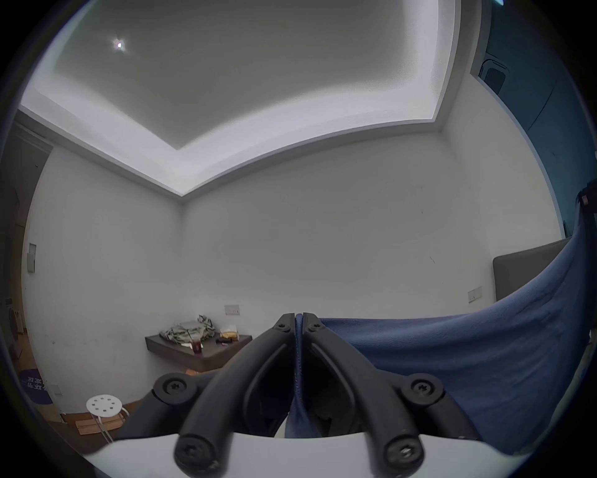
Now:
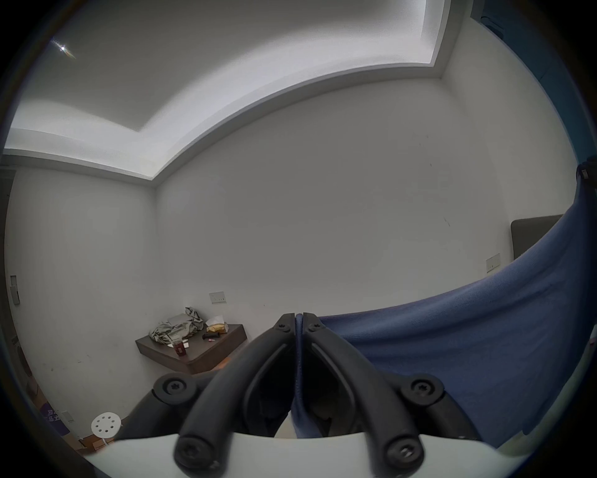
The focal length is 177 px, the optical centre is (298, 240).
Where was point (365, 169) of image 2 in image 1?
[368, 215]
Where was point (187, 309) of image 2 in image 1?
[200, 317]
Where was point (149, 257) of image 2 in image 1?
[170, 265]
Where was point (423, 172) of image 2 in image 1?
[414, 218]
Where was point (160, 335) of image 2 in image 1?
[175, 335]
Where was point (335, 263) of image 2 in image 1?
[338, 288]
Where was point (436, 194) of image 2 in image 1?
[424, 237]
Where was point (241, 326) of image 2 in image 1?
[250, 336]
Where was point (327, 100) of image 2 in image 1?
[343, 153]
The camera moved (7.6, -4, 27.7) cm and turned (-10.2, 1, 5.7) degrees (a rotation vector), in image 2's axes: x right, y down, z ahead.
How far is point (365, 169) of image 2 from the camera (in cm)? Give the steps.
Same point in image 1: (368, 215)
Lens distortion: too large to triangulate
Estimated depth ≈ 103.0 cm
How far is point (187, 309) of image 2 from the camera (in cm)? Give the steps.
Same point in image 1: (200, 317)
Lens distortion: too large to triangulate
Estimated depth ≈ 138.3 cm
